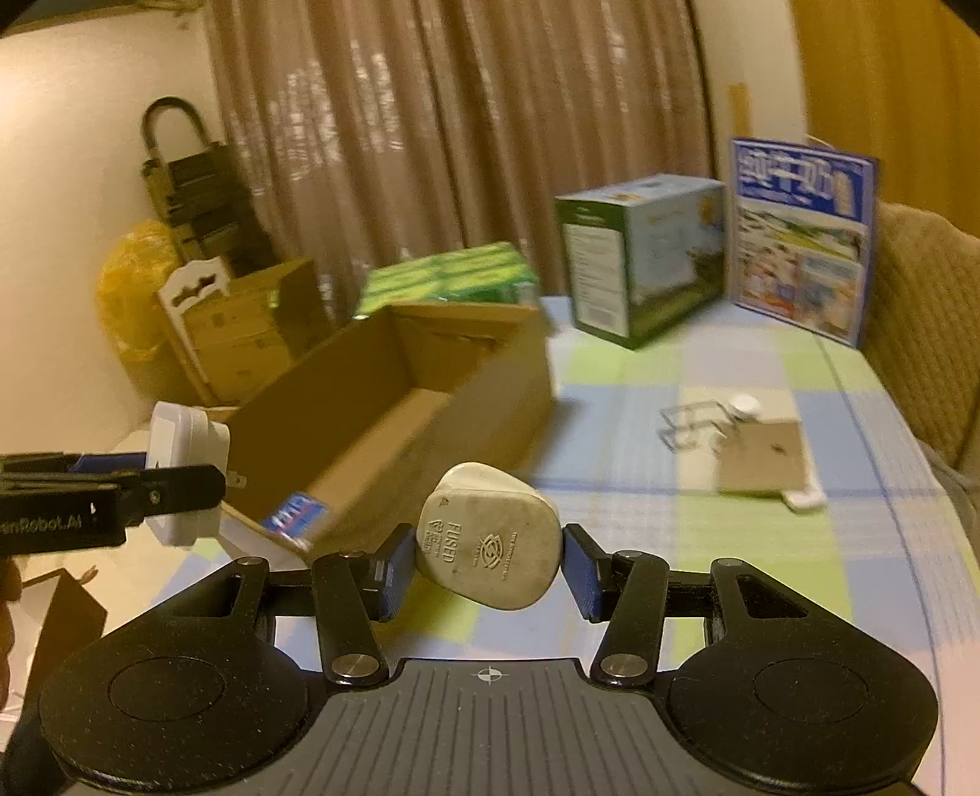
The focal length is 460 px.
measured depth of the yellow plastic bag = 1140 millimeters.
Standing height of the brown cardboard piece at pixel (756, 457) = 29 millimeters.
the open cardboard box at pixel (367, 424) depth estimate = 557 millimeters.
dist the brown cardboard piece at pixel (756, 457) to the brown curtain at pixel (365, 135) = 1670 millimeters.
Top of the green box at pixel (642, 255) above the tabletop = 204 millimeters.
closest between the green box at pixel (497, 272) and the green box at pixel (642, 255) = The green box at pixel (642, 255).
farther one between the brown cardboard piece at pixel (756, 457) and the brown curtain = The brown curtain.
